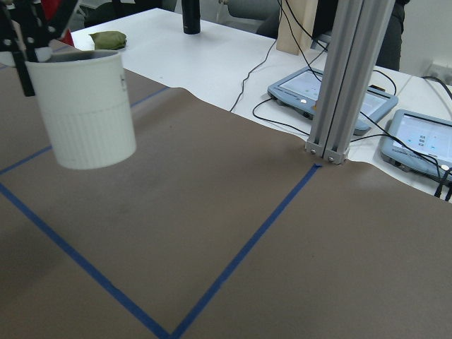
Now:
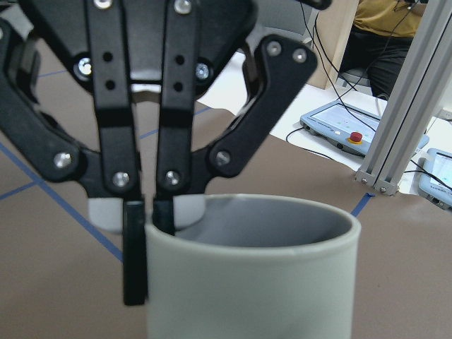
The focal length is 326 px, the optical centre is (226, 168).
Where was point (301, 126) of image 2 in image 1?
[270, 97]
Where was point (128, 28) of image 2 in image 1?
out of view
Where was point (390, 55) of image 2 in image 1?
hidden
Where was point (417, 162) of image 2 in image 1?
[382, 125]
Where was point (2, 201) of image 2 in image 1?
out of view
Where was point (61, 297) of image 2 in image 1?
[1, 289]
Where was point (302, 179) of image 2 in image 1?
[252, 154]
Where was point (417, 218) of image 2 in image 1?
[362, 185]
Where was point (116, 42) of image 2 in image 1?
out of view
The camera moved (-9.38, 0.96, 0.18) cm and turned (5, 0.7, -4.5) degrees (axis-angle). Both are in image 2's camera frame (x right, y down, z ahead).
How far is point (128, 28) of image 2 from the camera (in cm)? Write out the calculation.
Same point in image 1: out of view, so can't triangulate
Estimated depth ≈ 10.8 cm
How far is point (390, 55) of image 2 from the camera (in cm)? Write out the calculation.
Same point in image 1: hidden, so can't triangulate
Estimated depth ≈ 140.0 cm
